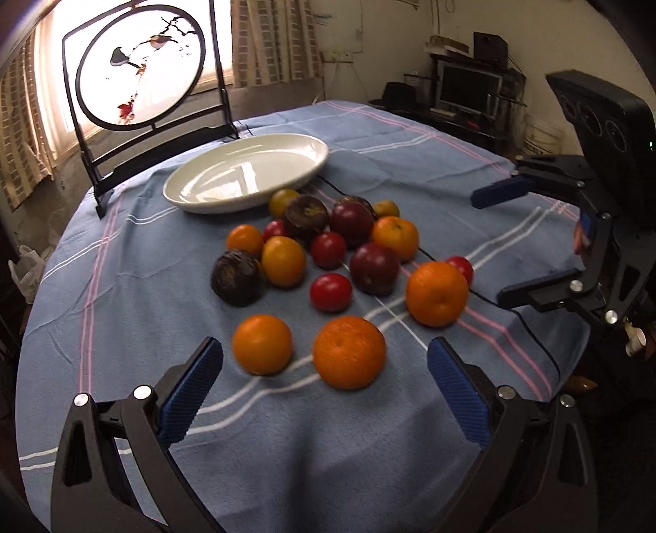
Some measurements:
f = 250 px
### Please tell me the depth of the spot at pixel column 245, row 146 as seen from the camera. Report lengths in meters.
roughly 0.417 m

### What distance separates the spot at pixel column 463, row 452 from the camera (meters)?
roughly 0.099 m

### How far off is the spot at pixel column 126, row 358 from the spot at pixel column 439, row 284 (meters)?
roughly 0.244 m

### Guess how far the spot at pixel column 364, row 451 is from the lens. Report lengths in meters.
roughly 0.109 m

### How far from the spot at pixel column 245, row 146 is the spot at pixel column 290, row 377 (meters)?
roughly 0.422 m

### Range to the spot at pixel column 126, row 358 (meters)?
roughly 0.151 m

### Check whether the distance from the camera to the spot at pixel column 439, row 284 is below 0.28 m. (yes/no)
yes

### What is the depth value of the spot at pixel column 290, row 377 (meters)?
roughly 0.147 m

